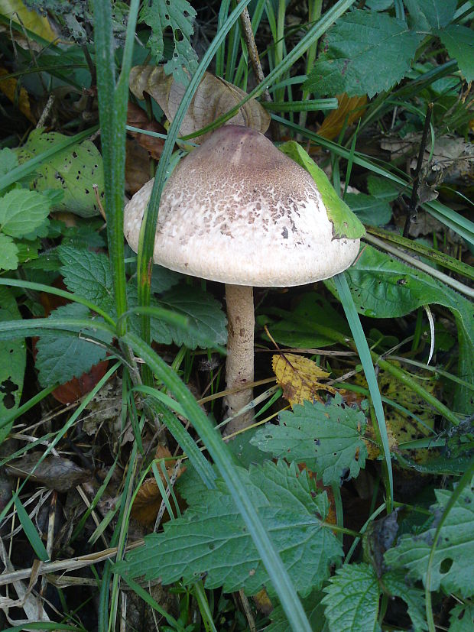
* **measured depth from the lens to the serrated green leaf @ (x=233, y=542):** 20.3 centimetres
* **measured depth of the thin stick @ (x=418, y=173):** 29.9 centimetres
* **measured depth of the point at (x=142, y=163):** 32.3 centimetres
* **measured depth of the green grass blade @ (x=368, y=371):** 25.4 centimetres
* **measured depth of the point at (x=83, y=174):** 29.9 centimetres
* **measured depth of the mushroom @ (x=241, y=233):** 22.7 centimetres
